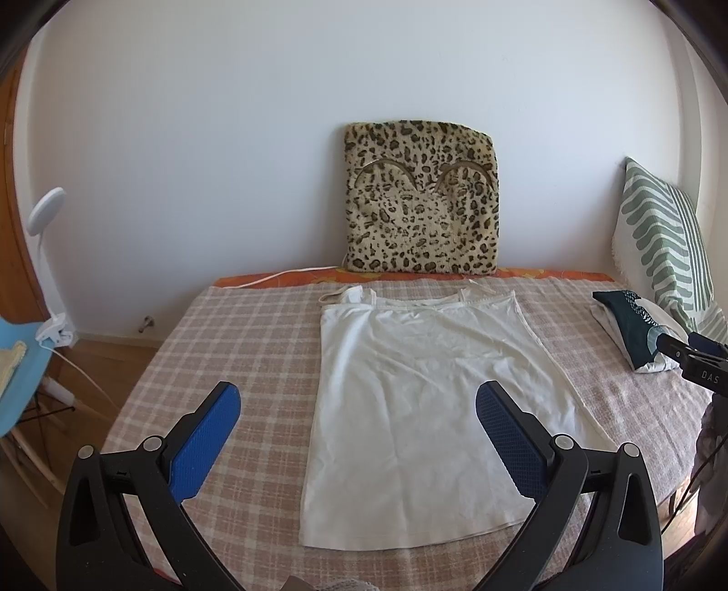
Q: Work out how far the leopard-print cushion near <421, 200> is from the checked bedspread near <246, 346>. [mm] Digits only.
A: 478
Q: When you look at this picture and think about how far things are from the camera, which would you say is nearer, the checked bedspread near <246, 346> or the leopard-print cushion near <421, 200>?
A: checked bedspread
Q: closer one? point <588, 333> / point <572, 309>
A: point <588, 333>
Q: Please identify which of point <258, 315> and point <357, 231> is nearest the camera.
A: point <258, 315>
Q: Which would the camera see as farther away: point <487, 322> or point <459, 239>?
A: point <459, 239>
